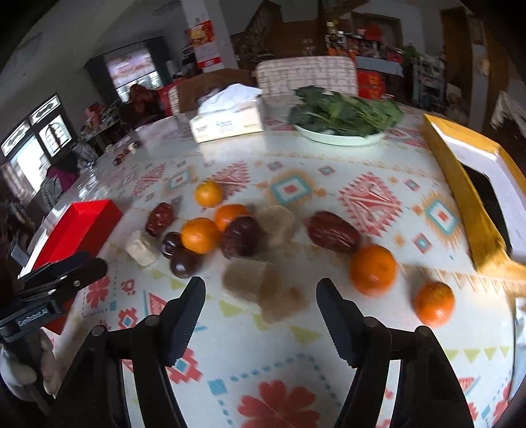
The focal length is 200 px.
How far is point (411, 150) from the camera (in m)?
0.240
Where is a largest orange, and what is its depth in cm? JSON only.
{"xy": [373, 265], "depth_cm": 11.8}
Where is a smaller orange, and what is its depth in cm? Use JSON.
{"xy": [200, 233], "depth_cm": 17.3}
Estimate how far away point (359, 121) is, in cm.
23.4
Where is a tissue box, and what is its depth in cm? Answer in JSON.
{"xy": [222, 123], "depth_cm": 34.6}
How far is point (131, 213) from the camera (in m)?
0.281
